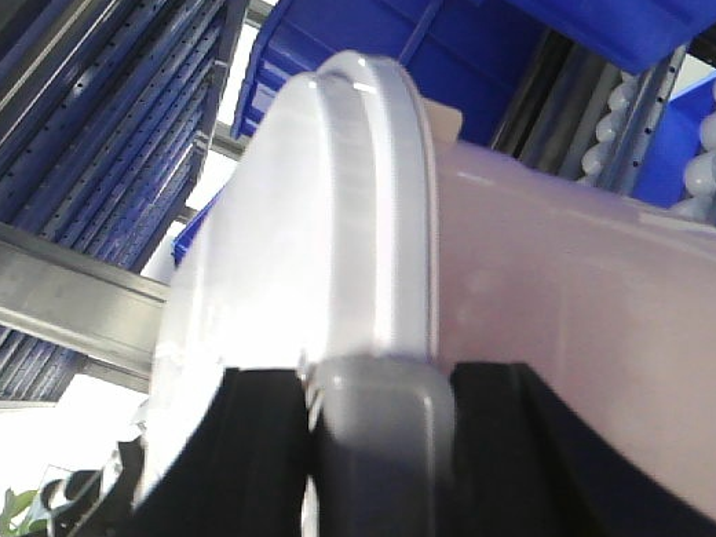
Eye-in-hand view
What's nearer the camera in this picture, point 511,424 or the bin at pixel 590,335? Point 511,424.
Along the viewing direction, how far away is point 327,519? Give it in centimeters. Roughly 9.8 cm.
which is deeper point 712,212 or point 618,95 Point 618,95.
Which lies at a shorter distance from the camera: point 321,431 or point 588,236? Point 321,431.
Report the point-to-point distance between point 588,236 and the bin at pixel 590,335. Give it in centimeters. Roughly 2.4 cm.
